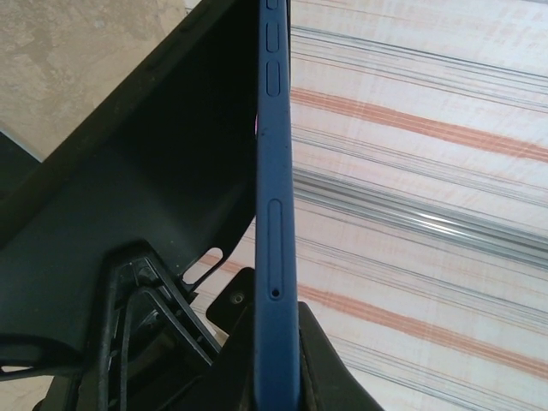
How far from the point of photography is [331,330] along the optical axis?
0.736 meters

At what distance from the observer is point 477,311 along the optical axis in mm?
736

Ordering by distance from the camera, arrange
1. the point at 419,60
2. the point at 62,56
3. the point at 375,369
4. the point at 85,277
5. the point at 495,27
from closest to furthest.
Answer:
the point at 85,277 < the point at 62,56 < the point at 495,27 < the point at 419,60 < the point at 375,369

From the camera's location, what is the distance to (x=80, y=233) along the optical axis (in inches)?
3.48

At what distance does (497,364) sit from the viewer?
2.282ft

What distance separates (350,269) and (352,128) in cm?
33.8

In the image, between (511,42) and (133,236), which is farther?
(511,42)

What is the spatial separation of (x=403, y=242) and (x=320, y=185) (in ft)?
0.797

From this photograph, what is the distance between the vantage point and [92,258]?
96 millimetres

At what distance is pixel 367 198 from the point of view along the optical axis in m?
0.820

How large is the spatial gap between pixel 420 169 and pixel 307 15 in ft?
1.258

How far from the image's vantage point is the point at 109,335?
104 millimetres

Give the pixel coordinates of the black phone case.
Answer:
(129,197)

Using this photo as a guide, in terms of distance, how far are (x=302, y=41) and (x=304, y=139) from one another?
24.9 centimetres

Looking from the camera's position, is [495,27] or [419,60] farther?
[419,60]

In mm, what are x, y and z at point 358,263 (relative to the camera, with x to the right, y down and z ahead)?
(207, 142, 789)

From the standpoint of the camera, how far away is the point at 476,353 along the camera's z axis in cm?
70.5

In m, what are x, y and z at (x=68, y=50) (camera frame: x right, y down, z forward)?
(-0.199, -0.150, 0.325)
